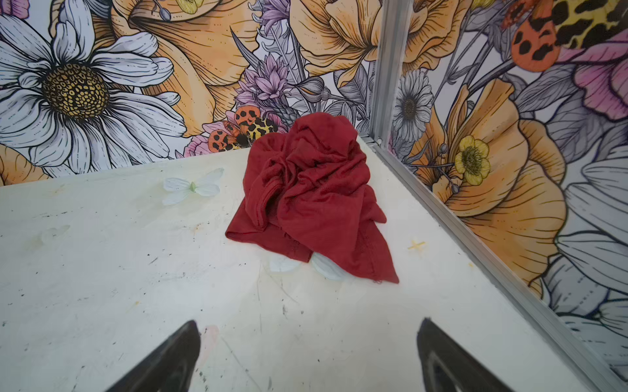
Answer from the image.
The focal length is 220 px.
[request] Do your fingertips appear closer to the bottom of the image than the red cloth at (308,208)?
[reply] Yes.
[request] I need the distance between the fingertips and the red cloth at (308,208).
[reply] 6.8 in.
